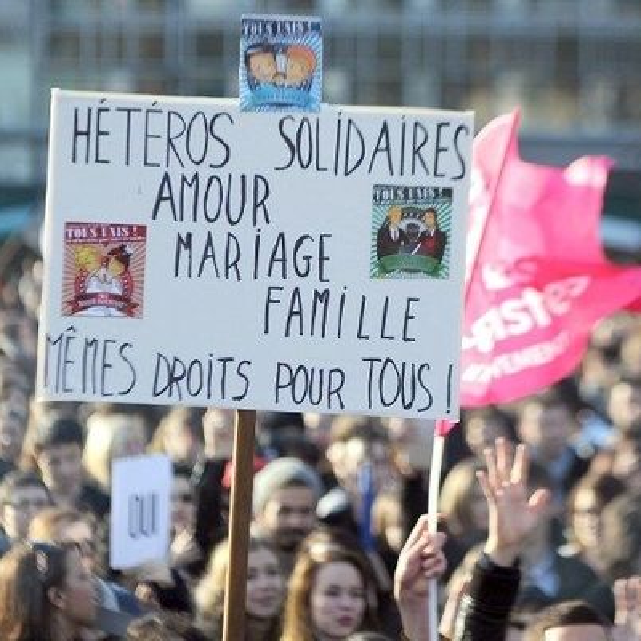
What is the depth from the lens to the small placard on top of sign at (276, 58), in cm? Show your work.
Edges: (281, 15), (281, 111)
True size across the line of sight ≈ 21.2 cm
Apparent size = 111 - 15 = 96 px
Focal length ≈ 4860 px
Distance from the camera = focal length * true size / apparent size = 4860 * 21.2 / 96 = 1073.2 cm
